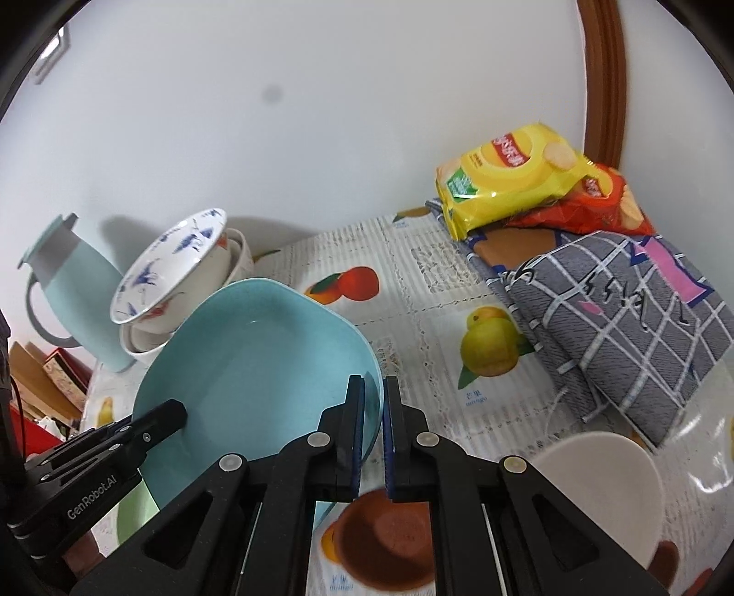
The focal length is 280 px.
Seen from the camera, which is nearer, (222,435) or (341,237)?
(222,435)

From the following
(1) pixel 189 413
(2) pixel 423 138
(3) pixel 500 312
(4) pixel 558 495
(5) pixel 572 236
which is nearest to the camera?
(4) pixel 558 495

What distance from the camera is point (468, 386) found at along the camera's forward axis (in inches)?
7.96

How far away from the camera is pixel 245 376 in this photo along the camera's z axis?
0.155m

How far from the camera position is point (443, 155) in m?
0.337

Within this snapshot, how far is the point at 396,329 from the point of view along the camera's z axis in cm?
24.7

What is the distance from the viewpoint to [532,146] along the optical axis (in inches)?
8.82

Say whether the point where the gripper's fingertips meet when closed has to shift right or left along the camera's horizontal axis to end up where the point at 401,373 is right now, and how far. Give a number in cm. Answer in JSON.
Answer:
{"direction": "right", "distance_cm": 2.2}

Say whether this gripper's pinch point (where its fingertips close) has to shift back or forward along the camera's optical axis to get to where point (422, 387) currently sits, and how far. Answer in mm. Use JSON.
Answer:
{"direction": "forward", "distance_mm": 81}

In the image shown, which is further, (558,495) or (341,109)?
(341,109)

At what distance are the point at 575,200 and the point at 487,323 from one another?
0.623ft

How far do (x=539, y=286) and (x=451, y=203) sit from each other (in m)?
0.130

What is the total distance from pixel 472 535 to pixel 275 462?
5.1 cm

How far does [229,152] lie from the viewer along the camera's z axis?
0.904ft

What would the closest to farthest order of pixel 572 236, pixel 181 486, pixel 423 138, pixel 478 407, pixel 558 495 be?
1. pixel 558 495
2. pixel 181 486
3. pixel 478 407
4. pixel 572 236
5. pixel 423 138

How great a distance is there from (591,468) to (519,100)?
44.3 centimetres

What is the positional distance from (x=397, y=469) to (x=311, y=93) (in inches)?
14.06

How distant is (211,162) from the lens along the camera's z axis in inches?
10.86

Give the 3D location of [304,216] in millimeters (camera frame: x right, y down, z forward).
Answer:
(-94, -132, 365)

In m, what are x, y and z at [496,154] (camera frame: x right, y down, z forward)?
(0.134, -0.171, 0.250)

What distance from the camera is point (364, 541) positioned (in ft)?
0.433

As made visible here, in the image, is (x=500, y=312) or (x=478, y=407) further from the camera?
(x=500, y=312)

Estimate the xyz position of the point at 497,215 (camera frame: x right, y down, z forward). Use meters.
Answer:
(0.127, -0.100, 0.258)

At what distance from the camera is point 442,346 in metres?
0.226

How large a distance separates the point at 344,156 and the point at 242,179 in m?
0.134

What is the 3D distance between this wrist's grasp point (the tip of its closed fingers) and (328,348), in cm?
3.5

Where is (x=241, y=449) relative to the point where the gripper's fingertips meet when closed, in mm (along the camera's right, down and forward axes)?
(-75, 40, 4)
